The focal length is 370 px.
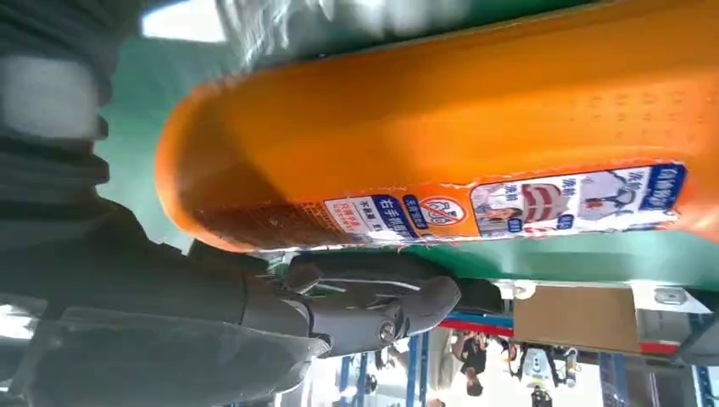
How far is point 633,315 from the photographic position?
2.305 feet

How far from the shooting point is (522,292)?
2.365 ft

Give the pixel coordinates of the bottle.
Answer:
(442, 145)

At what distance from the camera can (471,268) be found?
0.602 meters

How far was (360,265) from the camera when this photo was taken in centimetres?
53.8

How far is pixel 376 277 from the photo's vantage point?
522 mm

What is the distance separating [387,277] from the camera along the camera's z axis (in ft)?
1.696
